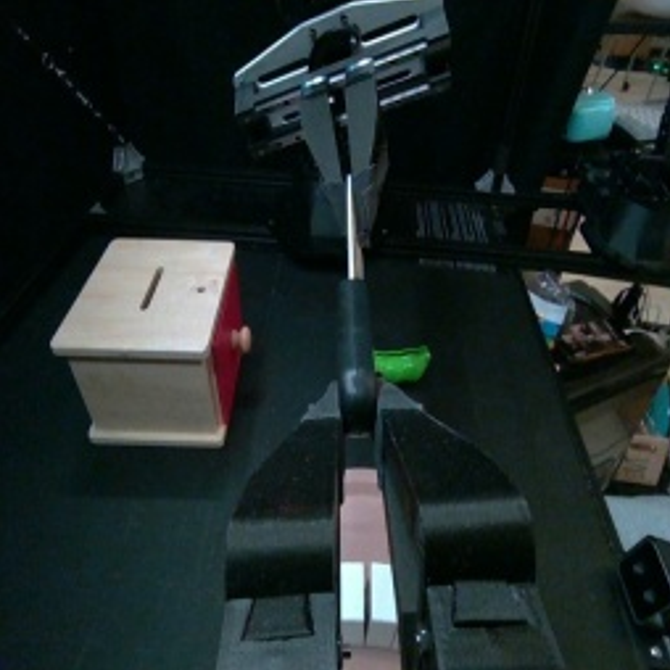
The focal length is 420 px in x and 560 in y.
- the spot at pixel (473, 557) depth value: 70mm
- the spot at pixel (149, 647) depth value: 337mm
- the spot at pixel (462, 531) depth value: 71mm
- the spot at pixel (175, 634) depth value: 343mm
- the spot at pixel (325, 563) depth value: 70mm
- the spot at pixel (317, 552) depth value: 70mm
